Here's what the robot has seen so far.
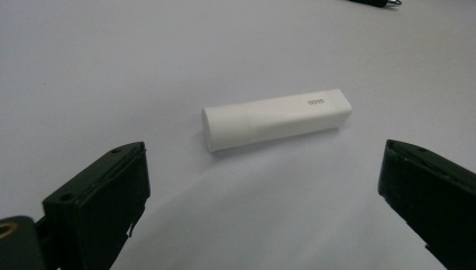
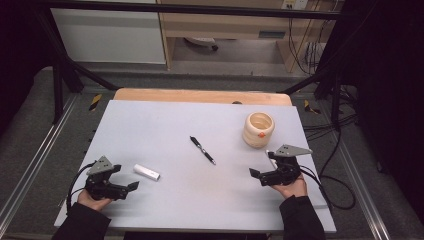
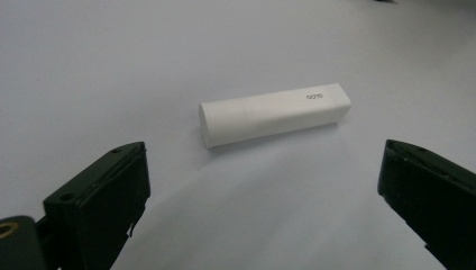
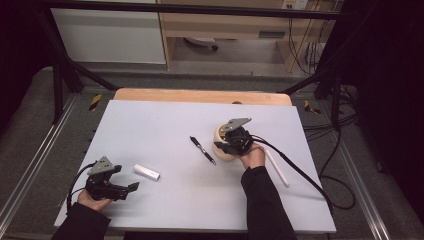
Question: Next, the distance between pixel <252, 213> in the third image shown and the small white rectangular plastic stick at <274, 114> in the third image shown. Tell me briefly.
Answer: About 0.055 metres apart.

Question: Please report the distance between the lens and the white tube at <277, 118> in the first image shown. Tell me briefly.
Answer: About 0.139 metres from the camera.

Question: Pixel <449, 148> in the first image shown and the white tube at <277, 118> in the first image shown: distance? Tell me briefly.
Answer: Best guess: 0.127 metres.

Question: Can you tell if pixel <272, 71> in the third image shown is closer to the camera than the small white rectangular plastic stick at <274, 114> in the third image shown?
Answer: no

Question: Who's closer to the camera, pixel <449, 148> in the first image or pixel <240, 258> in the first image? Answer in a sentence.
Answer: Pixel <240, 258> in the first image is nearer the lens.

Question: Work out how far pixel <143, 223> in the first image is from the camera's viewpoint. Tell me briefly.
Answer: 0.119 metres or so.

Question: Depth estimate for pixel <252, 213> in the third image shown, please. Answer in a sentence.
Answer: I'd say 0.126 metres.

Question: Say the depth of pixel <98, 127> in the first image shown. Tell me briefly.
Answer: About 0.146 metres from the camera.

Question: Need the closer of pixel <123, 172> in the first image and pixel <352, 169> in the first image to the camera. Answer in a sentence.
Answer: That's pixel <123, 172> in the first image.

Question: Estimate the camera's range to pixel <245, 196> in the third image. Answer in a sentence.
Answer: That's 0.130 metres.

